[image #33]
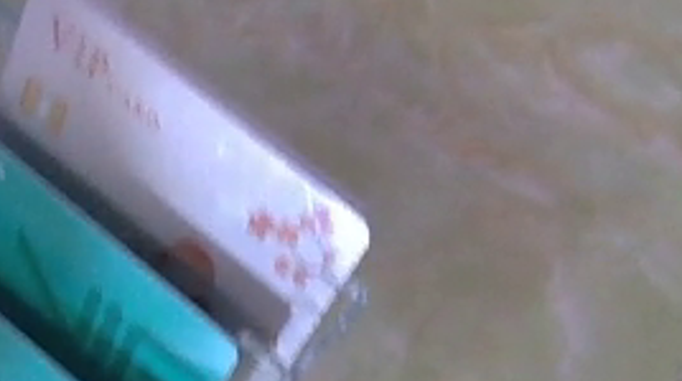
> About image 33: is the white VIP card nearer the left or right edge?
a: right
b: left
b
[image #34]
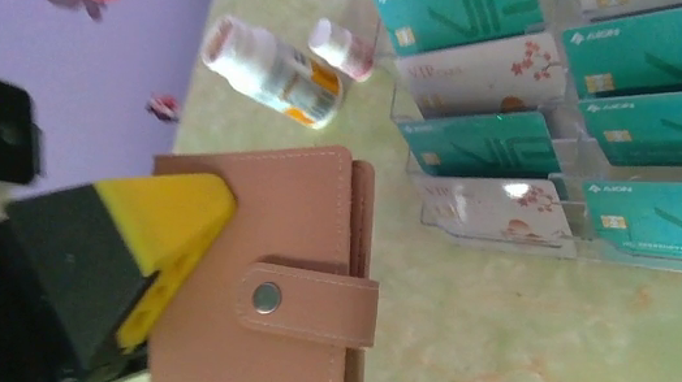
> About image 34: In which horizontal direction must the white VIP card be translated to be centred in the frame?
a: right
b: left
b
